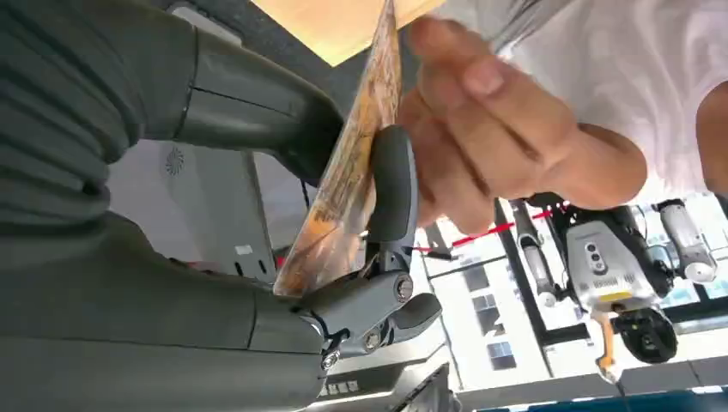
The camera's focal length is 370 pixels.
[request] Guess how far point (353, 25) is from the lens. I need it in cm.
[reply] ~51 cm
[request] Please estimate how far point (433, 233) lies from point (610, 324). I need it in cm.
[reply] ~213 cm
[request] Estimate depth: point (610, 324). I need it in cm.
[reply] ~155 cm
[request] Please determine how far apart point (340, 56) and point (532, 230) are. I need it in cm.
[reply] ~160 cm
